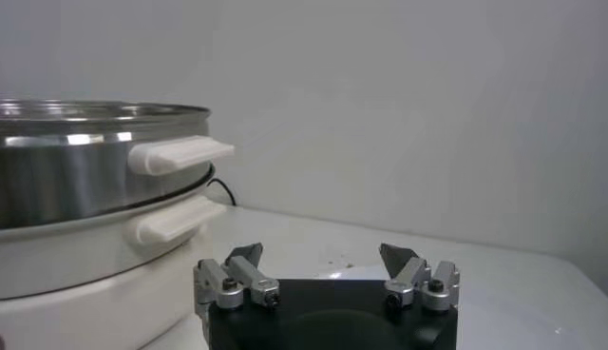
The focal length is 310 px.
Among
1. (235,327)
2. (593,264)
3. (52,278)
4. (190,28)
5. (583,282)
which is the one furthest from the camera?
(190,28)

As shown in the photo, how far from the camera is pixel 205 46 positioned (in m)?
0.627

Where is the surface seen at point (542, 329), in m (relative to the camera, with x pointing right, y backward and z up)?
(0.264, -0.346, -0.172)

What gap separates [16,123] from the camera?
19.8 cm

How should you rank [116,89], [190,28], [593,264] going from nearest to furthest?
[593,264], [190,28], [116,89]

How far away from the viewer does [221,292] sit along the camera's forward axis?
14.1 cm

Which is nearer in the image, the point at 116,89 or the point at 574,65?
the point at 574,65

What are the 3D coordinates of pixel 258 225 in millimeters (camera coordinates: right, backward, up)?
(-92, -591, -94)

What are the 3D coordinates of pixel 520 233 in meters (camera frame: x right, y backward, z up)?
(0.366, -0.532, -0.098)

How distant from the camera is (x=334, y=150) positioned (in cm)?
59.2

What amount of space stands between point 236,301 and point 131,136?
0.169 m

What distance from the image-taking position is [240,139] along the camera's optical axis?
0.647 m

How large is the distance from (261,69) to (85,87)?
46.4 centimetres

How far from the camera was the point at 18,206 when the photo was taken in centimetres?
20.7

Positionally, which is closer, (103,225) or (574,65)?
(103,225)

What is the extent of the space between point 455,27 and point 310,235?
416mm

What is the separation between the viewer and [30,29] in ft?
2.461

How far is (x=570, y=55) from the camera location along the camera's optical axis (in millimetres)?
453

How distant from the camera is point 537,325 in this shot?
351 millimetres

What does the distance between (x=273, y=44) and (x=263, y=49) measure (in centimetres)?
2.2

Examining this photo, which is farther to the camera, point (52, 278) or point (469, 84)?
point (469, 84)

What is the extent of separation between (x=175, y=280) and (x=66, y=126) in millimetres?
173

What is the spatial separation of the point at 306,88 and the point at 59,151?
0.434m
